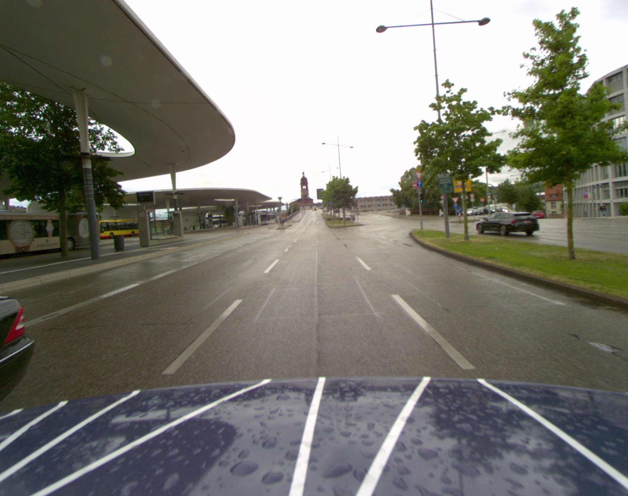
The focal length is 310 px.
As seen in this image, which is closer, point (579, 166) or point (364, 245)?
point (579, 166)

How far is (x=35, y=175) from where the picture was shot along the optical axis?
570 inches

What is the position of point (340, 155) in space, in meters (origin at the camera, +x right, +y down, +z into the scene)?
(4.17, -14.26, 46.30)

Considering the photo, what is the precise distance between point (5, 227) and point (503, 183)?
197 ft

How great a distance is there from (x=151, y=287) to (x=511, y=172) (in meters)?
11.1

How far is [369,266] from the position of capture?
412 inches

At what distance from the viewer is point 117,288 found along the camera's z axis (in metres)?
8.55

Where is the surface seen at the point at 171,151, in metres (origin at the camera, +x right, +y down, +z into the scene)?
(-10.84, -7.47, 23.63)

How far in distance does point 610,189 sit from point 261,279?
7140 centimetres

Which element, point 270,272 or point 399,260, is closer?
point 270,272

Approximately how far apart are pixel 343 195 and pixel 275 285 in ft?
119

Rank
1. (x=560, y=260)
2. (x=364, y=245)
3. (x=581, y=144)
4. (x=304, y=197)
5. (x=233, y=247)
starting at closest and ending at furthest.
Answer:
(x=581, y=144)
(x=560, y=260)
(x=364, y=245)
(x=233, y=247)
(x=304, y=197)

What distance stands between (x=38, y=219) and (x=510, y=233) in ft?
99.3

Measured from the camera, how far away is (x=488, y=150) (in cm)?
1364

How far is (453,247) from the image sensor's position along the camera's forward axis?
1372 cm

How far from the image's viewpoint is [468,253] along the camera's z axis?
37.7ft

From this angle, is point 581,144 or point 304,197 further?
point 304,197

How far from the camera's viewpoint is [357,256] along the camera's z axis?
13.2m

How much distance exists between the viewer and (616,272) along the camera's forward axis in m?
7.14

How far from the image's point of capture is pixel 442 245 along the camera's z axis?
48.6ft

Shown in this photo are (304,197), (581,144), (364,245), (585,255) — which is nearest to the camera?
(581,144)

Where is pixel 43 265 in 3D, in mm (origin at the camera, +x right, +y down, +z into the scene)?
(-11638, 694, 13878)

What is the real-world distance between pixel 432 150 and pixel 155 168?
86.7ft
